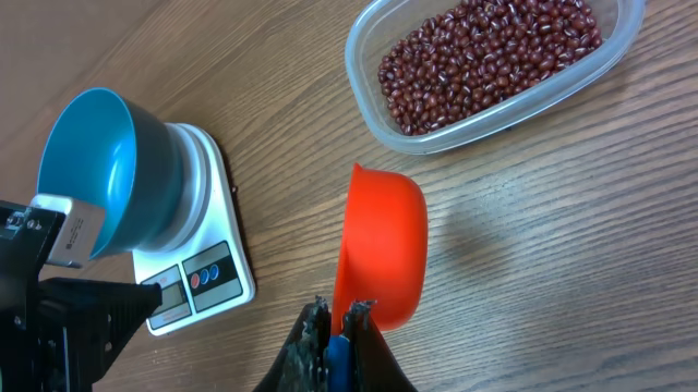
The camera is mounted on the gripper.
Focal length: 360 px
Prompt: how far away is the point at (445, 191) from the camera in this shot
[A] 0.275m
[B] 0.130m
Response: A

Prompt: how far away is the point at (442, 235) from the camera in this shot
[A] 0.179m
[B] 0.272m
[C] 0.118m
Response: B

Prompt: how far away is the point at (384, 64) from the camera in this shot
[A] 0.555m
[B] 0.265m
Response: B

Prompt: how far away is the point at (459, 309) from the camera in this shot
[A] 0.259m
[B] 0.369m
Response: A

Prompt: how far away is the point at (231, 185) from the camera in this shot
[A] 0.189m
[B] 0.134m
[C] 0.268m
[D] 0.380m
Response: D

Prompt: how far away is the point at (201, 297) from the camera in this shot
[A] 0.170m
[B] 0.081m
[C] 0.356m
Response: C

